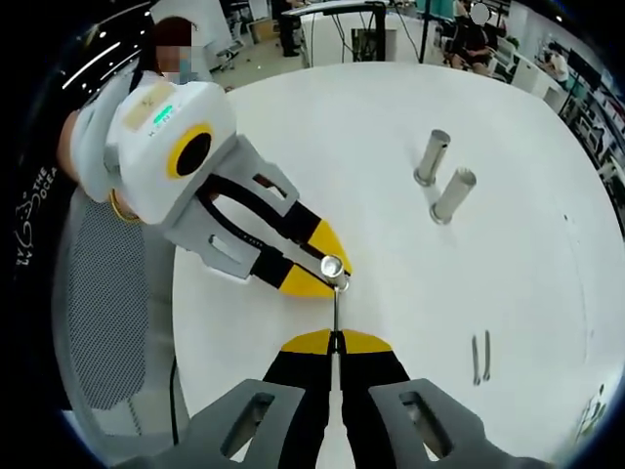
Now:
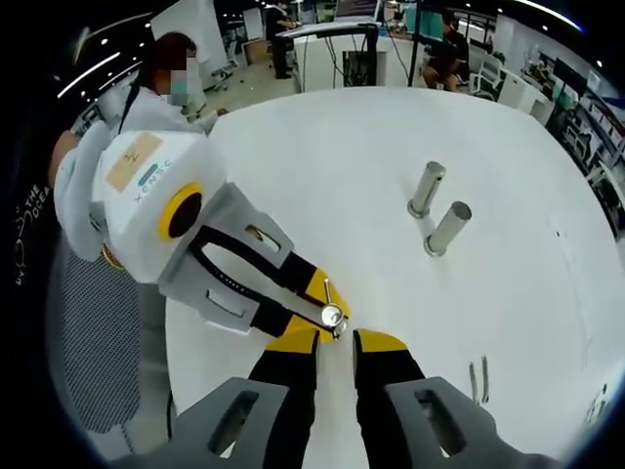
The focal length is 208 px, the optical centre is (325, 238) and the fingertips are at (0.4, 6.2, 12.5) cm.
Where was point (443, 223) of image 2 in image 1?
[447, 190]
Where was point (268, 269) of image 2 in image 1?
[272, 217]
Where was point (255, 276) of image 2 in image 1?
[259, 227]
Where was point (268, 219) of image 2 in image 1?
[275, 169]
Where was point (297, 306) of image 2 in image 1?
[298, 256]
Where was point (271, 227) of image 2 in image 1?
[278, 176]
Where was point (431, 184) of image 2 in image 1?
[436, 151]
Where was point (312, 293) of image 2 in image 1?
[314, 244]
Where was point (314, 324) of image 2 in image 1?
[314, 277]
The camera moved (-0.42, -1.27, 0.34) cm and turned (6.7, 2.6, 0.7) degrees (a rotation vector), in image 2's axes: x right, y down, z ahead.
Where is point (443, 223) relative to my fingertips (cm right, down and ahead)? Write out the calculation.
Same point in image 1: (447, 190)
Lens distortion: too large to triangulate
Depth by eye ≈ 15.8 cm
Right of the camera ≈ 10.1 cm
Down from the camera ≈ -1.3 cm
Offset = (right, down, depth) − fingertips = (10.1, -1.3, 15.8) − (0.4, 6.2, 12.5) = (9.7, -7.5, 3.3) cm
If I closed now, would that point be between the fingertips? no
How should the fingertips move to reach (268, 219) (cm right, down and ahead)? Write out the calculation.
Same point in image 1: (275, 169)
Lens distortion: too large to triangulate
Depth by eye ≈ 13.2 cm
Right of the camera ≈ -3.8 cm
Down from the camera ≈ -1.3 cm
Offset = (right, down, depth) − fingertips = (-3.8, -1.3, 13.2) − (0.4, 6.2, 12.5) = (-4.2, -7.5, 0.7) cm
If I closed now, would that point be between the fingertips? no
